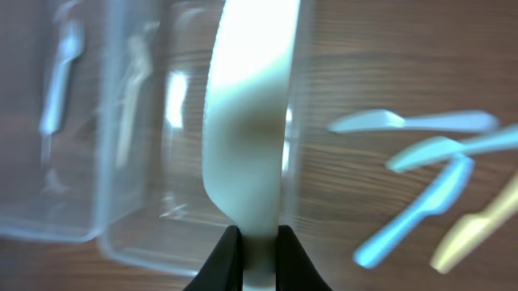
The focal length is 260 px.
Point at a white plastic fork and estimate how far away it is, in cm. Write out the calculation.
Location: (70, 47)
Edges: (51, 134), (76, 20)
Size in the image = sqrt((76 - 51)^2 + (134 - 20)^2) = 117 px
Actual size: about 16.7 cm
Distance from the camera = focal length * actual size / size in the image = 260 * 16.7 / 117 = 37.1 cm
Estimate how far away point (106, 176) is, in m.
0.367
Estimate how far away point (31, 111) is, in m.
0.386
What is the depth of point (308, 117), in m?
0.323
